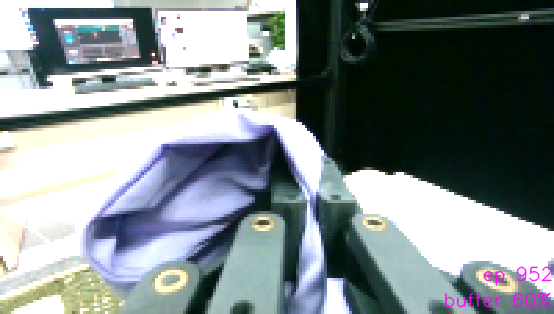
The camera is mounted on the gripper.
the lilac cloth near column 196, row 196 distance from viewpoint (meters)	0.11
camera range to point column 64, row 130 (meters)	1.32
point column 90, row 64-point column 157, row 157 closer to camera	point column 157, row 157
